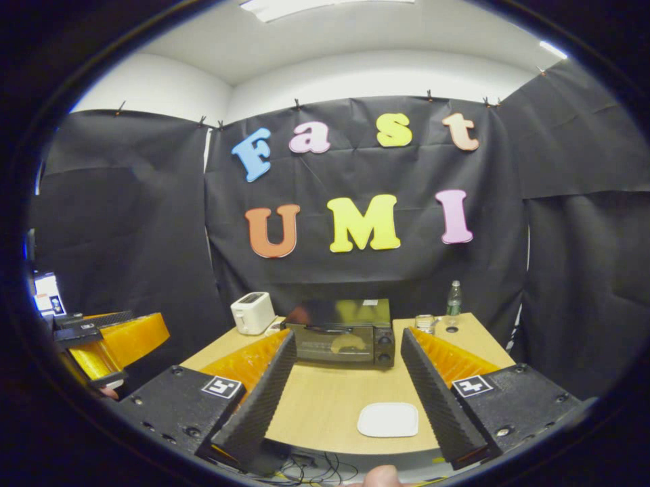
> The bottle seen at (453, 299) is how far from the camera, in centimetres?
77.3 cm
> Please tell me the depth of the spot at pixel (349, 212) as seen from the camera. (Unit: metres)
1.108 m
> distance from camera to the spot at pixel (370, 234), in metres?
1.086 m
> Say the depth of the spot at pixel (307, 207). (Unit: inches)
45.0 in
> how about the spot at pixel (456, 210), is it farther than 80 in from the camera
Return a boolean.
False
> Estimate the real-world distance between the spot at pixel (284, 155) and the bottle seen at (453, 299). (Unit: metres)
1.213 m
